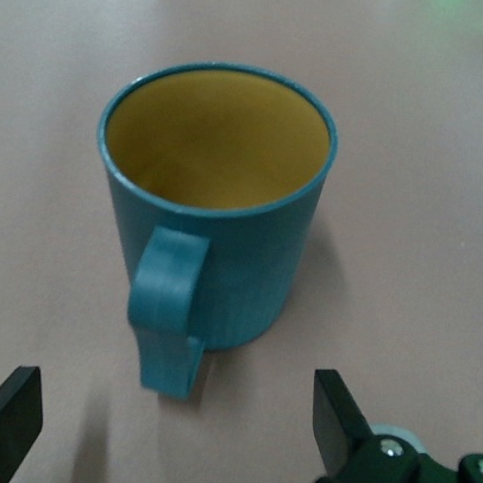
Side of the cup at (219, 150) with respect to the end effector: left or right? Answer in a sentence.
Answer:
With the gripper as reference, the cup sits to the right.
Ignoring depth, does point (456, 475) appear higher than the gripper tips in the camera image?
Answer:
No.
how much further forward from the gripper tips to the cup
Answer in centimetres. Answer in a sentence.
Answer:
The gripper's remaining advance to be level with the cup is 4.6 cm.
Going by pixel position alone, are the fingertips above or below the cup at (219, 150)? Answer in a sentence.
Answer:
The fingertips appear below the cup at (219, 150) in the picture.
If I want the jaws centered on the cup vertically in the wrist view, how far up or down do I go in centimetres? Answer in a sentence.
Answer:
The up/down offset of the cup from the tool axis, in the tool frame, is 8.1 cm up.
